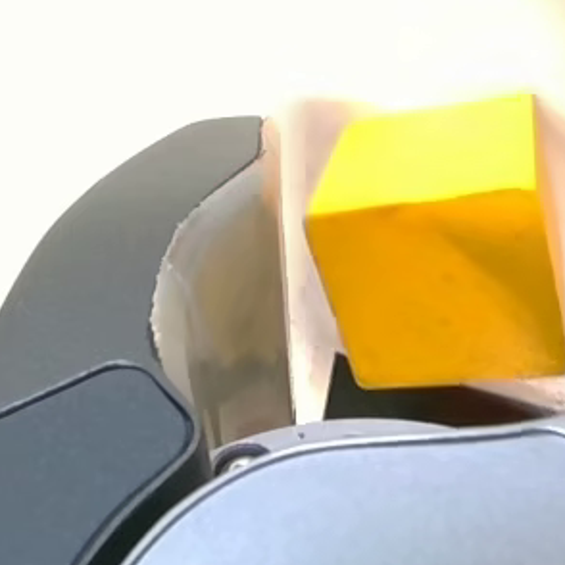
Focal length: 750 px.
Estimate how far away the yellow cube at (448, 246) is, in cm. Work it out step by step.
Physical span ~ 3.8 cm
Edges: (316, 264), (552, 232)
Span in the image = sqrt((552 - 316)**2 + (264 - 232)**2) = 238 px
Depth = focal length * physical span / span in the image = 750 * 3.8 / 238 = 12.0 cm
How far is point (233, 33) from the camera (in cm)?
16.2
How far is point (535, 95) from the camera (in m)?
0.151
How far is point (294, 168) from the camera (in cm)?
17.5
